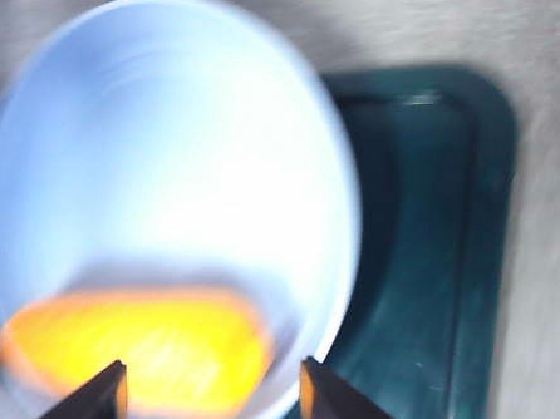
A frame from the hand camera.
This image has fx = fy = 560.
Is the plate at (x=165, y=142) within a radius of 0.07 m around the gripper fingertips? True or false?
false
